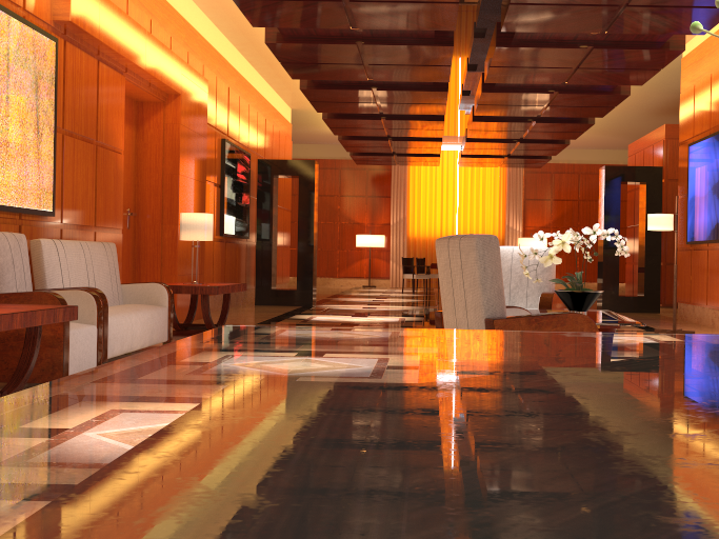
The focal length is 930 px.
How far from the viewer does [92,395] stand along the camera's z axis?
62cm

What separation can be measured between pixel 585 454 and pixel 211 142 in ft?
43.5

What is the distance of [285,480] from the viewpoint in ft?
1.28

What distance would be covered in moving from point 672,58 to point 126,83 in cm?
623

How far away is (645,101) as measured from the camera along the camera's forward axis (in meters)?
18.8

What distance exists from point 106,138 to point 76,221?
111cm

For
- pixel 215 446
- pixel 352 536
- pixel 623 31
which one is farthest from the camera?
pixel 623 31

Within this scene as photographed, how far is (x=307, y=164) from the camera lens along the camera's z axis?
15971mm

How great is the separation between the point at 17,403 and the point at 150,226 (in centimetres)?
1088

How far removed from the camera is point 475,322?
4423 mm

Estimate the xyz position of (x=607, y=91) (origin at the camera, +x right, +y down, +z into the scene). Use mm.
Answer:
(3603, -2590, 13303)

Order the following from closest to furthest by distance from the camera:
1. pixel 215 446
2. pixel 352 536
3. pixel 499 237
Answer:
1. pixel 352 536
2. pixel 215 446
3. pixel 499 237

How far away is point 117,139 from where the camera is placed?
9.44 m

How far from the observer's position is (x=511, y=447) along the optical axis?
18.1 inches

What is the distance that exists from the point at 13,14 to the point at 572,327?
4869mm

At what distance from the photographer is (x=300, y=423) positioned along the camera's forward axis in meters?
0.52

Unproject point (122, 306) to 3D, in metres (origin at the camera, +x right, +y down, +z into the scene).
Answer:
(-1.94, 0.31, 7.83)

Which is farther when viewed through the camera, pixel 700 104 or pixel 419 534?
pixel 700 104

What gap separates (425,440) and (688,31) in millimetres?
9999

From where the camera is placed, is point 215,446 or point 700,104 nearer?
point 215,446

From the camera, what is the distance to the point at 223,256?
1436cm

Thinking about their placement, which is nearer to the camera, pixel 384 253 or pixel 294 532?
pixel 294 532

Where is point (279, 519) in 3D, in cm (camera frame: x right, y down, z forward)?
(-3, 9, 33)
